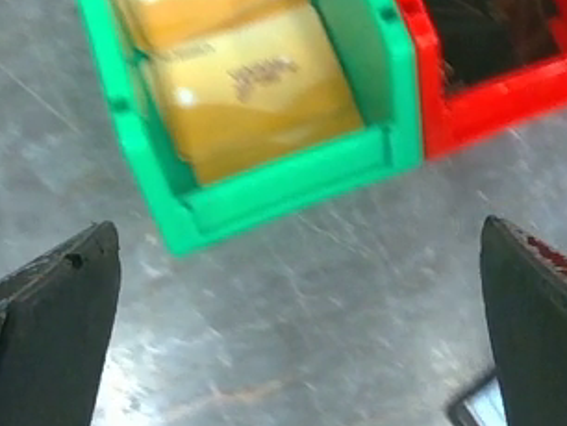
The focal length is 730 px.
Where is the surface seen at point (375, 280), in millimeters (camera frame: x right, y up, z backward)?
(44, -32, -351)

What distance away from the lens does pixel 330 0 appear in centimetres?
33.6

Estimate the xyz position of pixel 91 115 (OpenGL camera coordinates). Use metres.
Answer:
(-0.093, 0.048, -0.354)

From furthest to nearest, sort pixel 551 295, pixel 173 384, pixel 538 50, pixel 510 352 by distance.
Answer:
pixel 538 50 > pixel 173 384 > pixel 510 352 > pixel 551 295

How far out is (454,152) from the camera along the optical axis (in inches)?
14.26

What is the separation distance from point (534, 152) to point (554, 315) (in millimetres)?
278

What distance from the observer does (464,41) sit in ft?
1.182

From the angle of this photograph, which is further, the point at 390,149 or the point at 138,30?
the point at 138,30

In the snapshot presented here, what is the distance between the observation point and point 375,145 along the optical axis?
31.5 cm

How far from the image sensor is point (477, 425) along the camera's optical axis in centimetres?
33.9

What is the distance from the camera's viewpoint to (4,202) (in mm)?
345

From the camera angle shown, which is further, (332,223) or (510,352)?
(332,223)

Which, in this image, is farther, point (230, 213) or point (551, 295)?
point (230, 213)

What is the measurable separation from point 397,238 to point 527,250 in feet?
0.761

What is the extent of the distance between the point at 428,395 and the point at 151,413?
127mm

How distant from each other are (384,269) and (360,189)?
0.132 ft

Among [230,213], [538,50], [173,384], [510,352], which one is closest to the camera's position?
[510,352]

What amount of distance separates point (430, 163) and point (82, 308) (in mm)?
261

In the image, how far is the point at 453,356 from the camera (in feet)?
1.141

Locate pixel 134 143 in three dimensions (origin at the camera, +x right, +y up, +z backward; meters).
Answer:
(-0.056, 0.026, -0.275)

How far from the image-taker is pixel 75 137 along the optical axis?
0.352 metres

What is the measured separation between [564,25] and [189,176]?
20.7cm

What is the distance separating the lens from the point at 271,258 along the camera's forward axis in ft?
1.145
